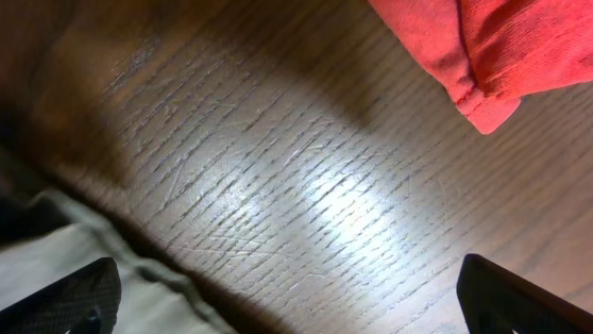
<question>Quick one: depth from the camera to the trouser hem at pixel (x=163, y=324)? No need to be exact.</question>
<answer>About 6 inches</answer>
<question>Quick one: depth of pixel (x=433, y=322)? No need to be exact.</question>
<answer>About 7 inches</answer>
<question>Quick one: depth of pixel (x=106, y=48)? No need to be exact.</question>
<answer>About 4 inches</answer>
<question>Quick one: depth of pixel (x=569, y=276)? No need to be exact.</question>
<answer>About 7 inches</answer>
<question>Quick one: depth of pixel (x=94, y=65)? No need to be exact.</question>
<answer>About 4 inches</answer>
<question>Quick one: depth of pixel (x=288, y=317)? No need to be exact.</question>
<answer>About 6 inches</answer>
